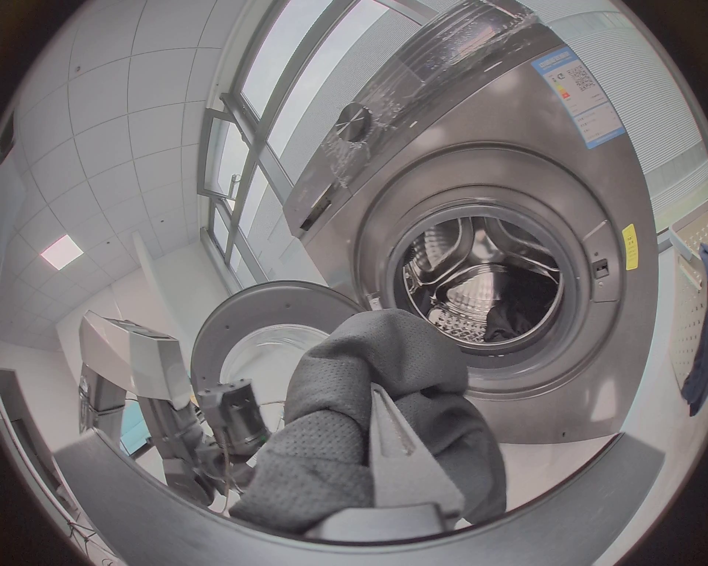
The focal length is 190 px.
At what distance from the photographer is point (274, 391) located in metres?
0.321

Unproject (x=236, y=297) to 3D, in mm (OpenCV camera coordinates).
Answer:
(-225, 28, 329)

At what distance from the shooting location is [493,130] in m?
0.145

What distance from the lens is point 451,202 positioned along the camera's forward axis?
0.727ft

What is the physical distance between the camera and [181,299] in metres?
2.918

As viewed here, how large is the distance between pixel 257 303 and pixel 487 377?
1.507 feet

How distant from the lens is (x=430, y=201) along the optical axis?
24.1 cm

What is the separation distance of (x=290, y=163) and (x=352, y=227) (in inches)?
57.81

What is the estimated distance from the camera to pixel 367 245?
1.133 feet

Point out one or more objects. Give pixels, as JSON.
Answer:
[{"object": "flat light panel", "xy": [62, 251]}]

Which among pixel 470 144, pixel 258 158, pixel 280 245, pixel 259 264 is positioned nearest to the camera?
pixel 470 144

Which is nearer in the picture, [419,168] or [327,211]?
[419,168]

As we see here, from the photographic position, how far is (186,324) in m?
2.852

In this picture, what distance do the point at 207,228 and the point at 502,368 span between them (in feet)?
15.328

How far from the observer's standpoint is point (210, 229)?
329.2 cm

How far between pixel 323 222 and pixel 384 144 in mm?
192

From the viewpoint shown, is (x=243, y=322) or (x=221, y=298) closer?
(x=243, y=322)

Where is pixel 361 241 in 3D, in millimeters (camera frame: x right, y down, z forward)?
(13, -75, 346)
